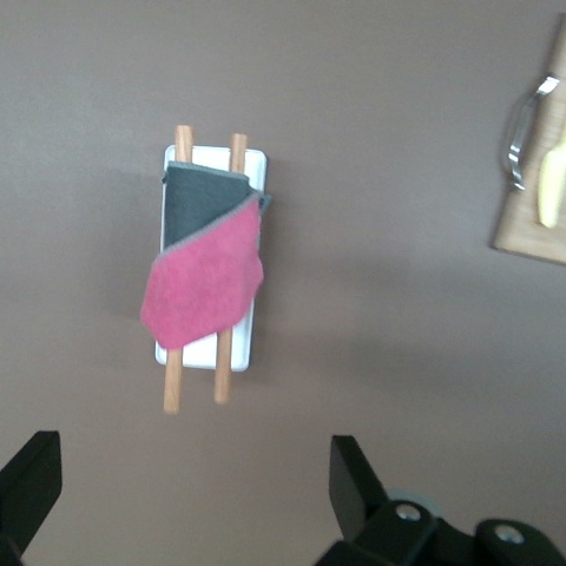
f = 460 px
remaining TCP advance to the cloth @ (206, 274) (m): 0.225
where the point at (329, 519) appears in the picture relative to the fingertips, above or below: below
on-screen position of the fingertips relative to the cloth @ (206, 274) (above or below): below
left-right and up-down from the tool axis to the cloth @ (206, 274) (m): 0.006 to the left, 0.054 up
